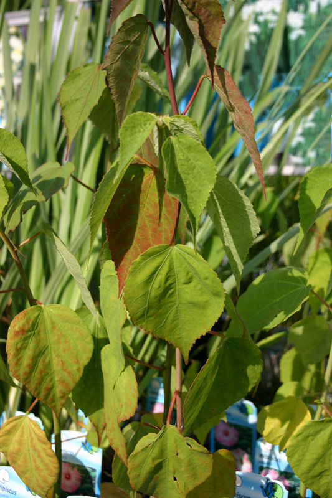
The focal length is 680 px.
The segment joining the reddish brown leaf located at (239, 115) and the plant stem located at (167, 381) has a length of 10.8 inches.
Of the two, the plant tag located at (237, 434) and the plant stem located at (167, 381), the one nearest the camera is the plant stem.
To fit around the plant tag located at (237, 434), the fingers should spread 2.4 inches.
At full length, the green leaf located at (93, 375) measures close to 5.5 inches.
